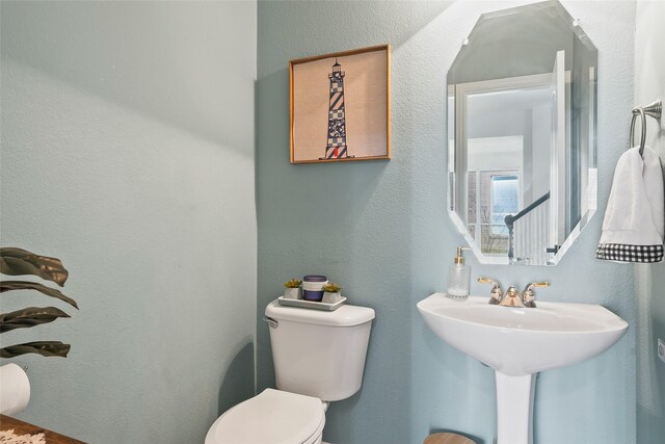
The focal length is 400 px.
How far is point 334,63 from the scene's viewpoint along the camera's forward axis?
1750 mm

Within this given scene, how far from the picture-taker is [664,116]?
1132 millimetres

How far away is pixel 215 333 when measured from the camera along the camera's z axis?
5.34ft

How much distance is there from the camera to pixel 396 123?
1.65 m

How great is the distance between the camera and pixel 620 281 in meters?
1.37

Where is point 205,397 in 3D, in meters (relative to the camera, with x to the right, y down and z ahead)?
(-0.50, 0.69, 1.57)

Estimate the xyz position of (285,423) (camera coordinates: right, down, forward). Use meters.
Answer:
(-0.15, 0.64, 1.28)

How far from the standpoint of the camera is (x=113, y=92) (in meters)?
1.20

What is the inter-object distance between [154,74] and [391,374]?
1.45 metres

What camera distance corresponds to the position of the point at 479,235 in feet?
5.03

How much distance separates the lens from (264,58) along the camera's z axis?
6.19 feet

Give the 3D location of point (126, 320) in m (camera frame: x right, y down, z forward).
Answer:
(-0.64, 0.31, 1.24)

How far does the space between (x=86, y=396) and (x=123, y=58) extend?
1.00 metres

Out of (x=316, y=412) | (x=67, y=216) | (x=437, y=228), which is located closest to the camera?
(x=67, y=216)

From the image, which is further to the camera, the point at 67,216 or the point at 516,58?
the point at 516,58

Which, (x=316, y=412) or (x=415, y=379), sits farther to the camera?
(x=415, y=379)

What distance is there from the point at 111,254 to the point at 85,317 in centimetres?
19

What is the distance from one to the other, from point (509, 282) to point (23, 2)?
5.56 feet

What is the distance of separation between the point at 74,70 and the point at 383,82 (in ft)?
3.59

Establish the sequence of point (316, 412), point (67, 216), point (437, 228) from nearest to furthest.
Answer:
1. point (67, 216)
2. point (316, 412)
3. point (437, 228)

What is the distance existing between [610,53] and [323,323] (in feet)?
4.57

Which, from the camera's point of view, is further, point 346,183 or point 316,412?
point 346,183

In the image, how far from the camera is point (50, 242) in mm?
1045
